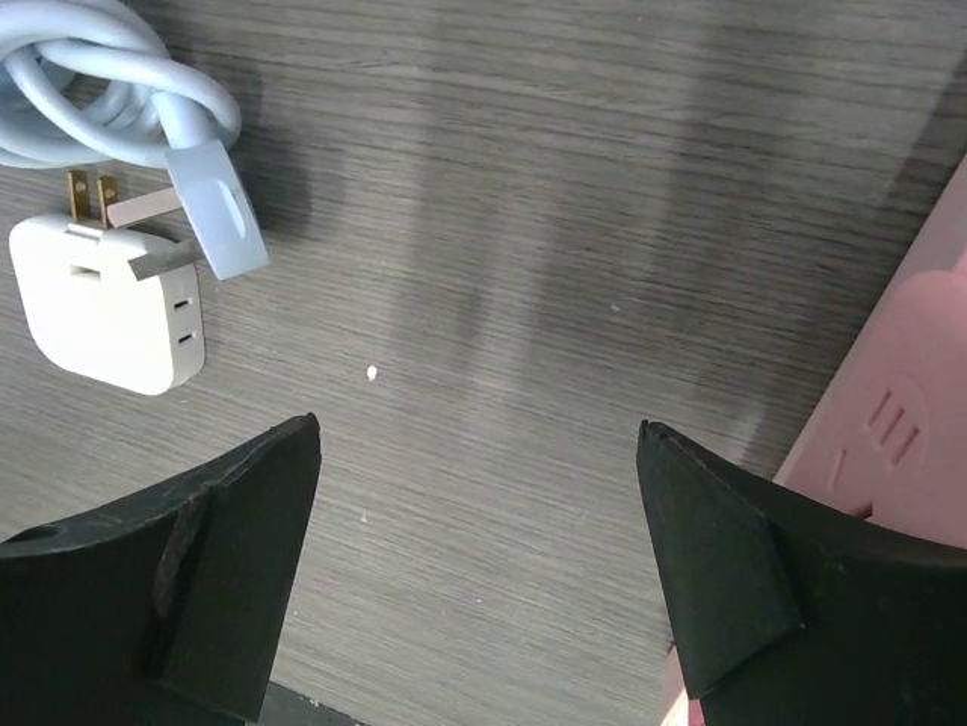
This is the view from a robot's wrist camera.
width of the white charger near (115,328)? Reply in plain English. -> The true width of the white charger near (115,328) is 6.7 centimeters.
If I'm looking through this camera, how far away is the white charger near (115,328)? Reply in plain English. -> Measured from the camera, the white charger near (115,328) is 20.0 centimeters away.
